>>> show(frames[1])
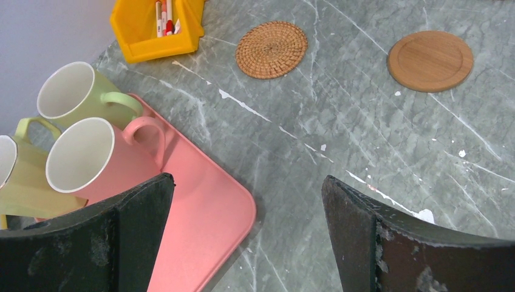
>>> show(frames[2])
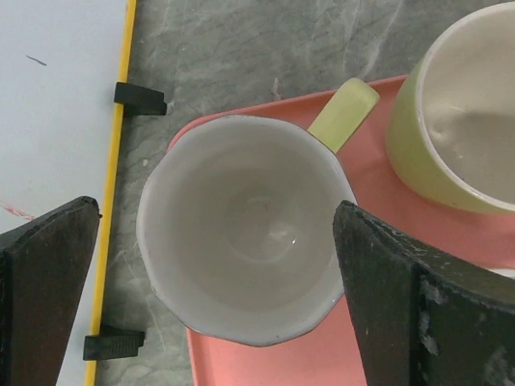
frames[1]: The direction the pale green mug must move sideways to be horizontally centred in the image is right.
